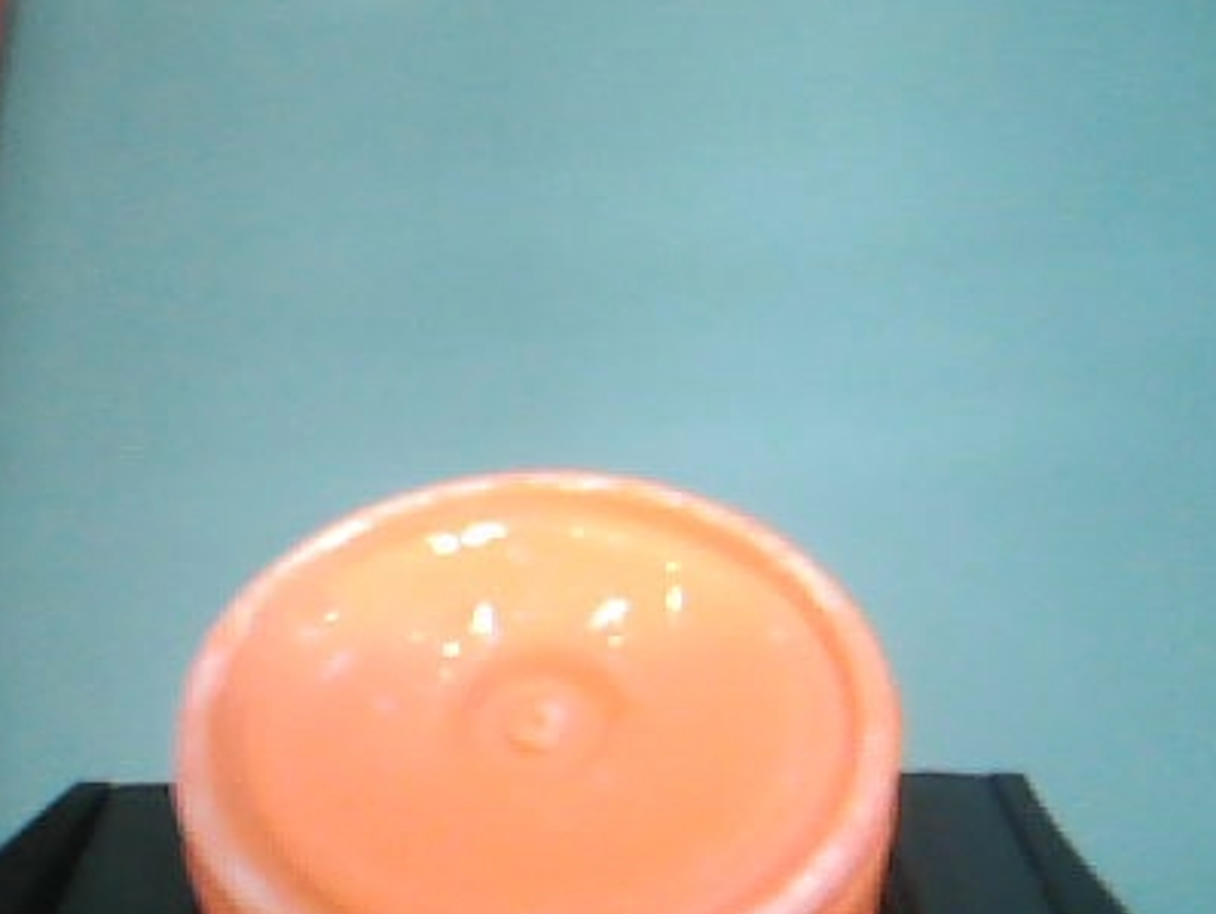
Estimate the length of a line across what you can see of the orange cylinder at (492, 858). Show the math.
Real size ≈ 5.2 cm
Endpoints: (184, 858), (887, 858)
Size in the image = 887 − 184 = 703 px
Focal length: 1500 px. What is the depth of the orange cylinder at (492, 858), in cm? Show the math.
Depth = focal length × real size / size in the image = 1500 × 5.2 / 703 = 11.1 cm
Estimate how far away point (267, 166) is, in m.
1.759
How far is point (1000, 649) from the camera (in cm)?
134.1
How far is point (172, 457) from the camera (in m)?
1.486
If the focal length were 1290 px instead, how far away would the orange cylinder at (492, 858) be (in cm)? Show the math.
Depth = focal length × real size / size in the image = 1290 × 5.2 / 703 = 9.5 cm
